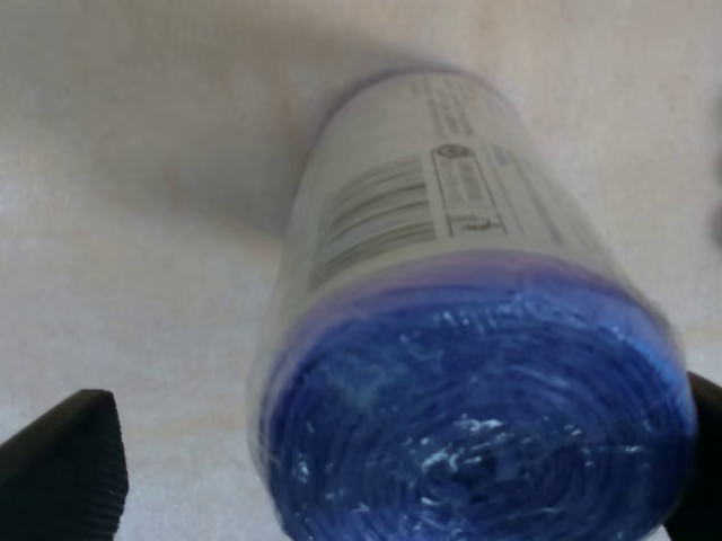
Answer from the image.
- Estimate how far from the lens the can near column 451, row 339 is. Answer in cm.
- About 8.4 cm.
- Can you tell how far the spot at pixel column 138, row 144 is from the camera? Answer in cm.
- About 19.0 cm.
- How far is the spot at pixel column 562, row 522 from where the picture was taken? Answer in cm.
- About 9.7 cm.
- How far back from the lens is the spot at pixel column 695, row 149? Answer in cm.
- About 19.7 cm.
- How far does the spot at pixel column 257, row 23 lie from the point of view of this shot? Answer in cm.
- About 17.7 cm.
- In this picture, how far from the camera is the spot at pixel column 421, row 63? Answer in cm.
- About 18.3 cm.
